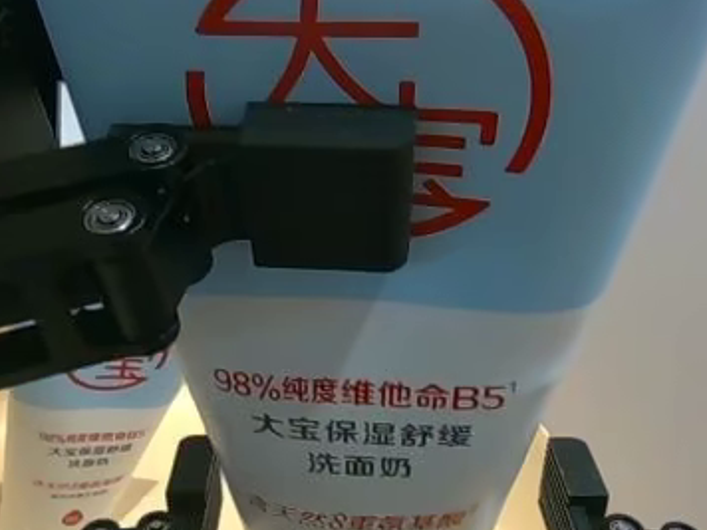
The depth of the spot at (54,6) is eight centimetres.
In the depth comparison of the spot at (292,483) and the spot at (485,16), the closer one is the spot at (485,16).
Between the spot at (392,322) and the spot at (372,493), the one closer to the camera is the spot at (392,322).
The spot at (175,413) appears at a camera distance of forty-three centimetres.
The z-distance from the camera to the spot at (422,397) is ten centimetres.
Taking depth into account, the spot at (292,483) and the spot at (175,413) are thirty-three centimetres apart.
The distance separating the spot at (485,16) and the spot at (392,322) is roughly four centimetres.
